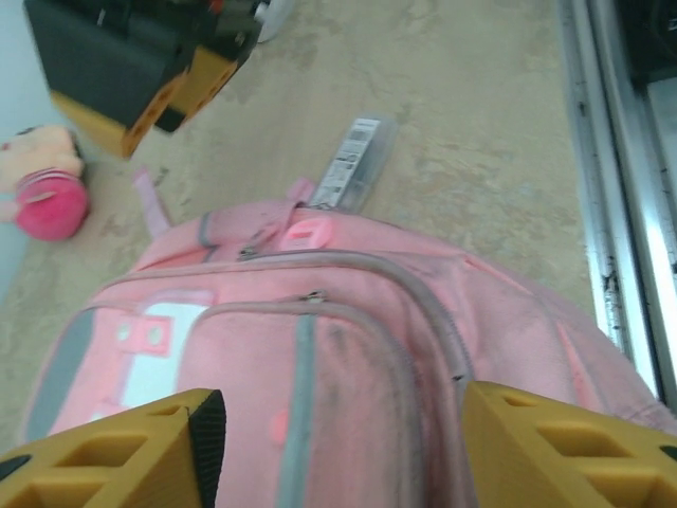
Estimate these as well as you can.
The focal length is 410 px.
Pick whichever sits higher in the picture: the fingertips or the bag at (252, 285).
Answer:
the bag at (252, 285)
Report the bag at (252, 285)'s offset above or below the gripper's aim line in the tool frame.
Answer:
down by 49 millimetres
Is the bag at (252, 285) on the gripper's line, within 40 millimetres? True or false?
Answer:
false
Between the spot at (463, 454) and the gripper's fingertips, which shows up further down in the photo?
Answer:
the spot at (463, 454)
